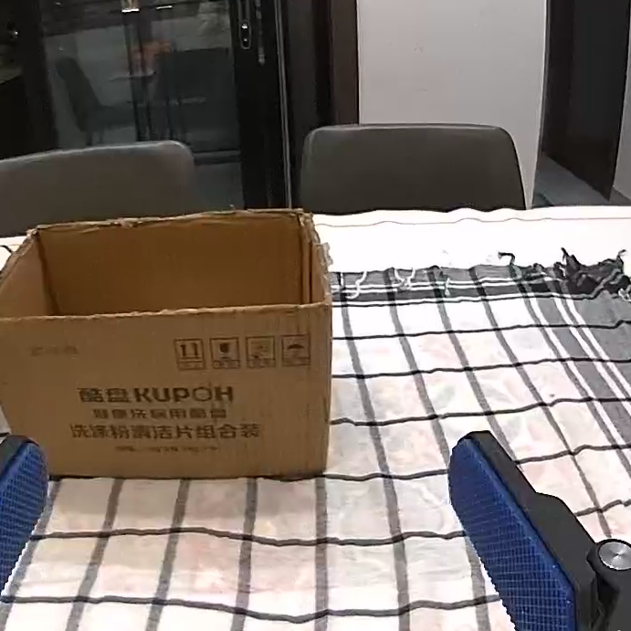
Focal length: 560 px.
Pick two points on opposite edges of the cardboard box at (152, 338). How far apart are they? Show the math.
Actual size ≈ 20.5 cm
Opposite edges: (149, 219), (157, 477)
Size in pixels = √((157 − 149)² + (477 − 219)²) = 258 px
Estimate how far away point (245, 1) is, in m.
1.480
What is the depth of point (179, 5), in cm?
150.0
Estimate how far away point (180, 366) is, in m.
0.342
